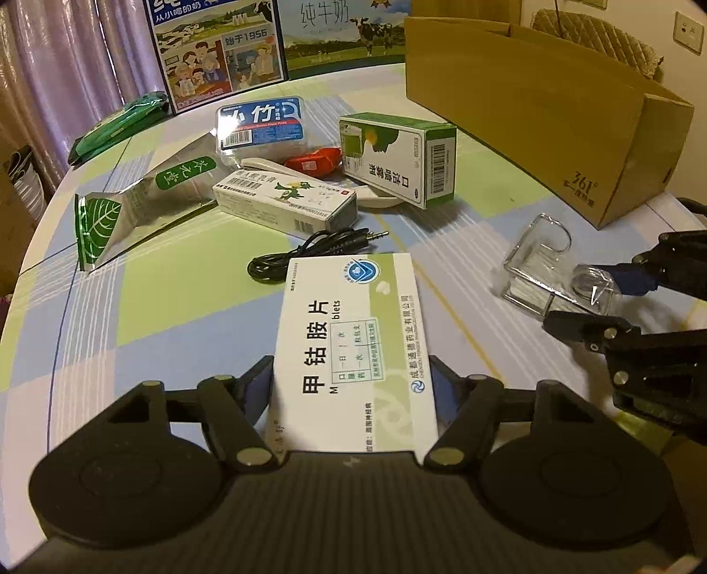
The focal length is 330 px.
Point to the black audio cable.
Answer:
(309,252)

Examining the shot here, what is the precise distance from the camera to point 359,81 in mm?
495

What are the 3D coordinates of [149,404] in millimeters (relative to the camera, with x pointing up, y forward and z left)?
(-35, 77, 58)

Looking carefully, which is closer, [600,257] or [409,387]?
[409,387]

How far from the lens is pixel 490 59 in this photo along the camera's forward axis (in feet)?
0.81

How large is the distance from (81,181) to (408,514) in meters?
0.58

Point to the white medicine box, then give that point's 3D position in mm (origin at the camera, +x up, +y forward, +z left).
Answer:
(354,336), at (-25, 149, -2)

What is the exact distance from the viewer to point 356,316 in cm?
15.6

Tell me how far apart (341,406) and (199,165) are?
0.26 m

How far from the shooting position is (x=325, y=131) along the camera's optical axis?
14.30 inches

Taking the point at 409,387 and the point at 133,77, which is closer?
the point at 409,387

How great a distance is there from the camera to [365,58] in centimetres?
54.8

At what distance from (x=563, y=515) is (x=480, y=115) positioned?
1.197 ft

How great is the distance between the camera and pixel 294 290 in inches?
6.65

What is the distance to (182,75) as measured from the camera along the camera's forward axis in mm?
439

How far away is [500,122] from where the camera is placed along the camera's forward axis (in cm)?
28.4

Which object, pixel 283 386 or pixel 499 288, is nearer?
pixel 283 386

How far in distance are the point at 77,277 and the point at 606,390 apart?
43.1 centimetres

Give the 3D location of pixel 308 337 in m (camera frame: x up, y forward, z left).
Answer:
(-0.026, 0.150, 0.020)
